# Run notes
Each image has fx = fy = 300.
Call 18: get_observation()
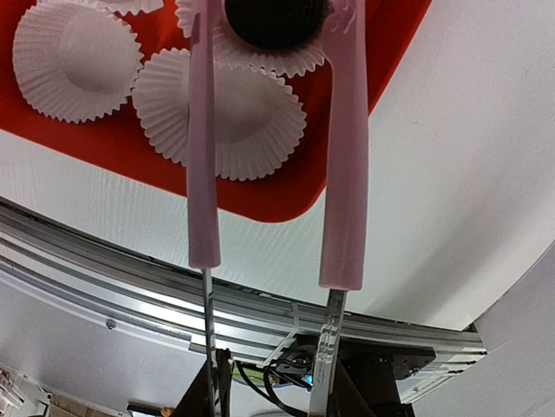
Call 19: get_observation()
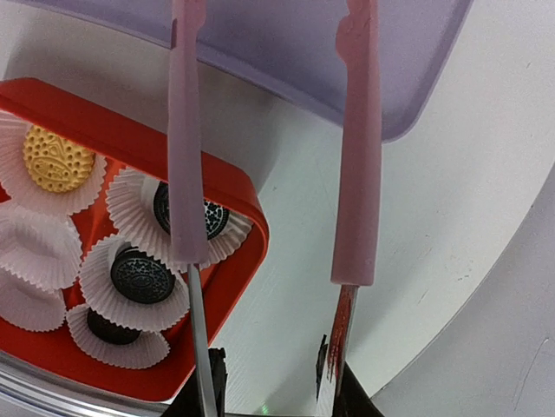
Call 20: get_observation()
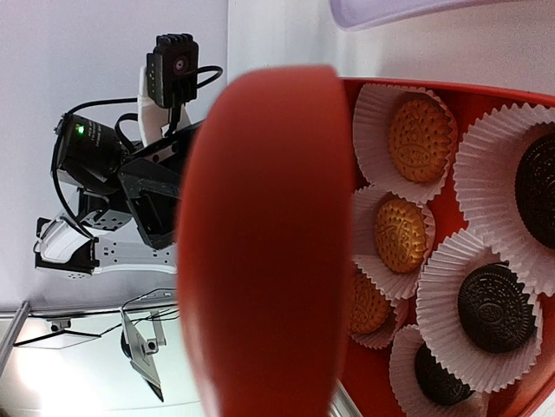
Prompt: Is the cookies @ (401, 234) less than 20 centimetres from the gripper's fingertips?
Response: yes

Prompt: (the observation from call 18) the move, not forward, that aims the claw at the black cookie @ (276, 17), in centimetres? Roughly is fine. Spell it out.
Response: right by zero centimetres; up by eleven centimetres

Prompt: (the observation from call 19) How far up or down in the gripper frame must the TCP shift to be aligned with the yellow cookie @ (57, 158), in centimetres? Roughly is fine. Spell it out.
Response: up by five centimetres

